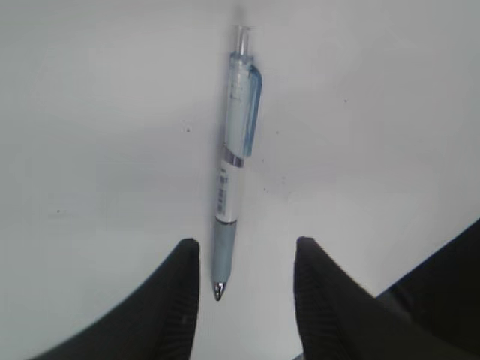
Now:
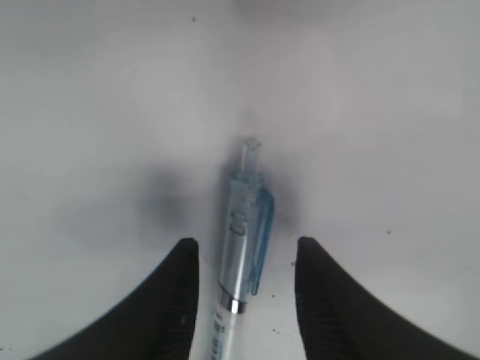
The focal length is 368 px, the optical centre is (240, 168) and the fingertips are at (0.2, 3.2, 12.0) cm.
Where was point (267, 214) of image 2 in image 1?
[257, 87]
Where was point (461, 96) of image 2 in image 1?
out of view
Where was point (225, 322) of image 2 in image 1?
[228, 174]
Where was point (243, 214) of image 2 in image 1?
[239, 84]
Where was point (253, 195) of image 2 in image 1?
[247, 69]
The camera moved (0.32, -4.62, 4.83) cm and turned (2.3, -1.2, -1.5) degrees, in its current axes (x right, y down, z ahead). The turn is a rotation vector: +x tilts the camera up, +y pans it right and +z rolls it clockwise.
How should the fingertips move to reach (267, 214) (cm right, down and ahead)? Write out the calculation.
In image 1: (257, 87)
Lens distortion: small
With the camera's turn undone = (257, 87) rotated by (-2.3, 1.2, 1.5) degrees = (266, 103)
Parallax in y = 103 - 214 = -111 px
Pixels from centre = 103 - 168 = -65 px
Depth = (focal length × move down - pixels from centre × move ahead) / parallax = (368 × (-4.62) - (-65) × 4.83) / (-111) = (-1700.16 - (-313.95)) / (-111) = -1386.21 / (-111) = 12.5 cm
Right of the camera = (x - centre x) × depth / focal length = (267 - 240) × 12.5 / 368 = 0.9 cm
Down from the camera = (y - centre y) × depth / focal length = (214 - 168) × 12.5 / 368 = 1.6 cm
From the fingertips = (right, down, depth) - fingertips = (0.9, 1.6, 12.5) - (0.2, 3.2, 12.0) = (0.7, -1.6, 0.5) cm
Between the fingers? maybe
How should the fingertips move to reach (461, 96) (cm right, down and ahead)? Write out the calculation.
In image 1: out of view, so can't triangulate
Depth ≈ 11.2 cm
Right of the camera = (x - centre x) × depth / focal length = (461 - 240) × 11.2 / 368 = 6.7 cm
Down from the camera = (y - centre y) × depth / focal length = (96 - 168) × 11.2 / 368 = -2.2 cm
From the fingertips = (right, down, depth) - fingertips = (6.7, -2.2, 11.2) - (0.2, 3.2, 12.0) = (6.5, -5.4, -0.8) cm
Between the fingers? no
